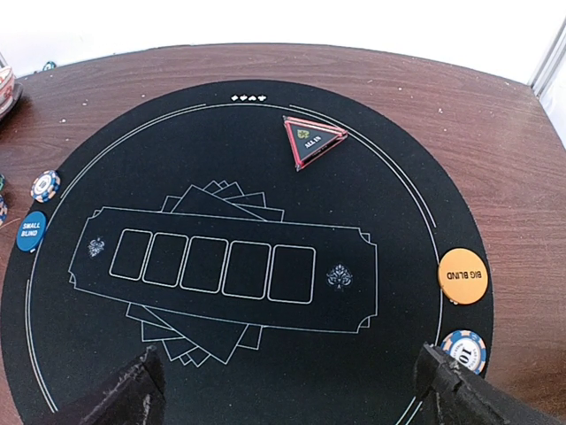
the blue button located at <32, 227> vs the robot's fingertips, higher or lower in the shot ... higher
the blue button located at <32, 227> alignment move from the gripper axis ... left: 28 cm; down: 3 cm
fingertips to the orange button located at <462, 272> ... 19 cm
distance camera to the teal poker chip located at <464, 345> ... 18 cm
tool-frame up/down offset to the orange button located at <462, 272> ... down: 5 cm
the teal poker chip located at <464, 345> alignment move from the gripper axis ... right: 13 cm; down: 8 cm
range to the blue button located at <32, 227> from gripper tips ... 33 cm
